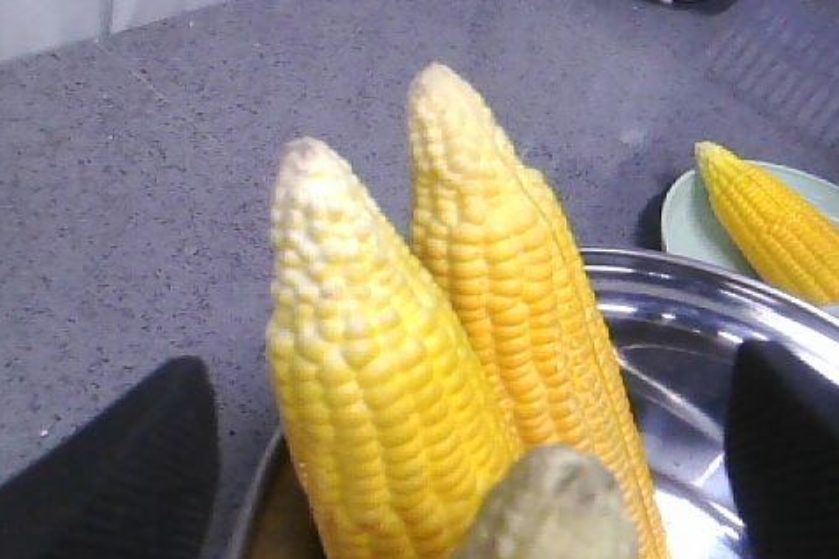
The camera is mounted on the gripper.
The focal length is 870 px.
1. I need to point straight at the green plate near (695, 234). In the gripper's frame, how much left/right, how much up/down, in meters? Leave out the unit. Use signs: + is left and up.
(-0.140, -0.143)
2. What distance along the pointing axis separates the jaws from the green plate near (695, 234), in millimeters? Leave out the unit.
366
